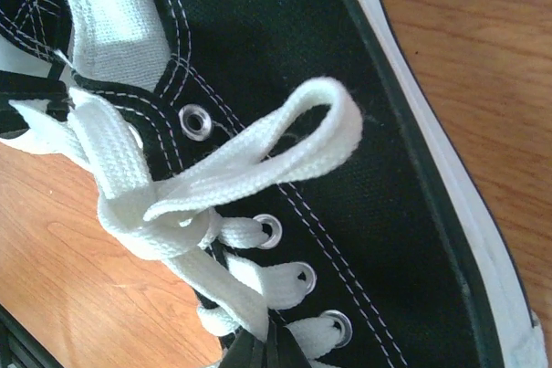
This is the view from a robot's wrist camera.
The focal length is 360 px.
To widen the gap between the white sole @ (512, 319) and the metal eyelet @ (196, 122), which way in the picture should the white sole be slid, right or left?
=> right
For an arm entering from the left edge of the camera's view, which of the shoe or the white sole is first in line?
=> the shoe
